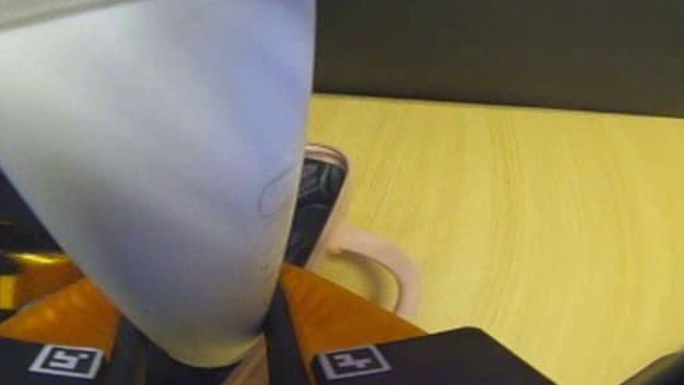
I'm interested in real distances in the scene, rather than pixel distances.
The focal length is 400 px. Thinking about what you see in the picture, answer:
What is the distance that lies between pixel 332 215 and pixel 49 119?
23.1 centimetres

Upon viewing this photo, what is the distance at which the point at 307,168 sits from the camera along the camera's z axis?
0.318 meters

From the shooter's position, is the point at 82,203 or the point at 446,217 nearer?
the point at 82,203

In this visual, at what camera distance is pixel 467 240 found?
1.030ft

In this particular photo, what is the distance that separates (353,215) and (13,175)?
0.307m

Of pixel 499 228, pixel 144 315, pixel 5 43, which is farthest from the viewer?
pixel 499 228

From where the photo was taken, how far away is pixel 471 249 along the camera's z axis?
0.307m

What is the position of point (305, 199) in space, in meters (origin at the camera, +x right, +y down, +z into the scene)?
(-0.030, 0.006, 0.322)

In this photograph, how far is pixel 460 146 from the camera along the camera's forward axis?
0.410 metres

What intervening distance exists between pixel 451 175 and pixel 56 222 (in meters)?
0.363

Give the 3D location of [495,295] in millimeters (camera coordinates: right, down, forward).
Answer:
(129, 93, 270)

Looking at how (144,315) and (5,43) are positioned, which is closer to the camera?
(5,43)

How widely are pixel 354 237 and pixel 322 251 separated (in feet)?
0.095

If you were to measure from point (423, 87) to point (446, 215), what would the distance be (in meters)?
0.194

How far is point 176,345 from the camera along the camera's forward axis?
0.101 m

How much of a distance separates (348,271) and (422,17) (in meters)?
0.281

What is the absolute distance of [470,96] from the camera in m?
0.447

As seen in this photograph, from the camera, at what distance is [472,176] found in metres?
0.375

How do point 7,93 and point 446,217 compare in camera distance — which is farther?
point 446,217

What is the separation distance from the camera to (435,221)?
33.3 cm

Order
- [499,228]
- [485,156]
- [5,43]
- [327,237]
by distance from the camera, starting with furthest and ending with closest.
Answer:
[485,156], [499,228], [327,237], [5,43]

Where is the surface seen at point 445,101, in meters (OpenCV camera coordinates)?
(0.139, -0.121, 0.474)

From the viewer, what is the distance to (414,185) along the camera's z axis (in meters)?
0.370
